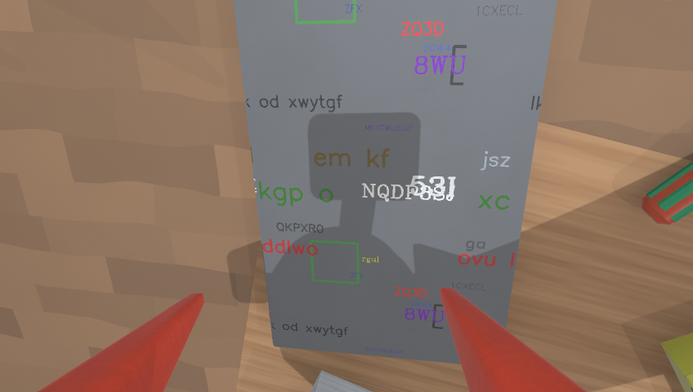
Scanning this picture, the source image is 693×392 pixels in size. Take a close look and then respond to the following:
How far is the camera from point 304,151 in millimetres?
196

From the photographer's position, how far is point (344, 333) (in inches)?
9.27

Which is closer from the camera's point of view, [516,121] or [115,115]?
[516,121]

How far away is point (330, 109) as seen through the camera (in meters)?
0.19

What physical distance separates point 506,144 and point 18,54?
0.24 meters

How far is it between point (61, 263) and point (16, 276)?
38mm

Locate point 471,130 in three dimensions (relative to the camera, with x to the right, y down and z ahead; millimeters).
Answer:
(54, -28, 181)

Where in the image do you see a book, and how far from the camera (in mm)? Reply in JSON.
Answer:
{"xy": [390, 162], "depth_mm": 192}

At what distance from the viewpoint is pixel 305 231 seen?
213mm

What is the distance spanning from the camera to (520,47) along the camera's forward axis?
16.6cm

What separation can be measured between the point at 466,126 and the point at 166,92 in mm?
143

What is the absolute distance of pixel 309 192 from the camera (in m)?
0.20

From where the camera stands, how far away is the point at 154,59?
20.1 centimetres

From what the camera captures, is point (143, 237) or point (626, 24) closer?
point (626, 24)

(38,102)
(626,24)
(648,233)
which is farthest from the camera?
(38,102)

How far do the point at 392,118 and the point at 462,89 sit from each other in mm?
31

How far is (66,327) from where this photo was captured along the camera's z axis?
282 mm

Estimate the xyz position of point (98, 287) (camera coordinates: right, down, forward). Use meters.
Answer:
(-0.154, 0.057, 0.264)
